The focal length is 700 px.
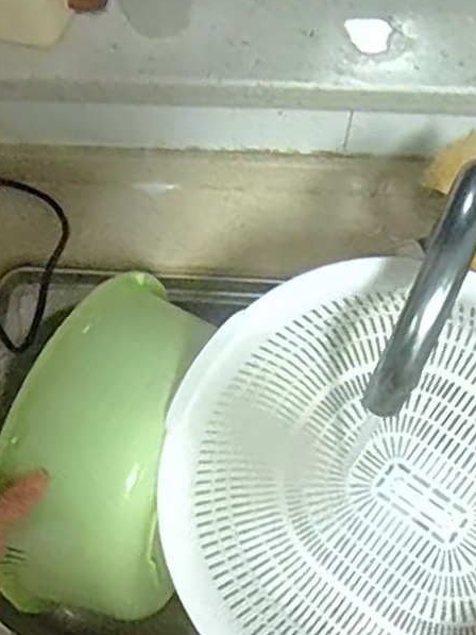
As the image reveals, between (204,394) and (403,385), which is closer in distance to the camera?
(403,385)

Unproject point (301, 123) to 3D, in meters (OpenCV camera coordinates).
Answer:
(0.063, -0.194, 0.717)

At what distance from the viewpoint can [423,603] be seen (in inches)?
19.05

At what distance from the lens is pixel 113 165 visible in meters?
0.71

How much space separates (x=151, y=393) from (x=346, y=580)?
198 millimetres

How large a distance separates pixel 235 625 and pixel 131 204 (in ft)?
1.39

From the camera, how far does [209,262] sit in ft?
2.30

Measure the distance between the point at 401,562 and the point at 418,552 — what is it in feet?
0.05

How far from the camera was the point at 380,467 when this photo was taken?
50.9 cm

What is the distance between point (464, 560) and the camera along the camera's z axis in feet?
1.58

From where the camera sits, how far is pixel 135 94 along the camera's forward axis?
2.019 ft

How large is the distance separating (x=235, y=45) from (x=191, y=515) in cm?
39.0

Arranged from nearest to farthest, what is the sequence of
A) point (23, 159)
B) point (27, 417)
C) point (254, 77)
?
1. point (27, 417)
2. point (254, 77)
3. point (23, 159)

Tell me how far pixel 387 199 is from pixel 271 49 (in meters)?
0.19

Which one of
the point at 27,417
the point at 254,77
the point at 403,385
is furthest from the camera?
the point at 254,77

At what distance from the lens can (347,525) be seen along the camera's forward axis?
51.1 cm

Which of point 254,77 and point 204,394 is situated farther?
point 254,77

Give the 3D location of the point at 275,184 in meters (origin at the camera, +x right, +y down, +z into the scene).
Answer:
(0.036, -0.129, 0.692)

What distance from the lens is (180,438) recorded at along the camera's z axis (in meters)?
0.47

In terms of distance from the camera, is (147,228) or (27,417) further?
(147,228)

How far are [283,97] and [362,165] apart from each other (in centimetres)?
12.1

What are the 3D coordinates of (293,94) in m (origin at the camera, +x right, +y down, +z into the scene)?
(0.046, -0.188, 0.603)

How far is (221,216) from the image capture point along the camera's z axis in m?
0.69
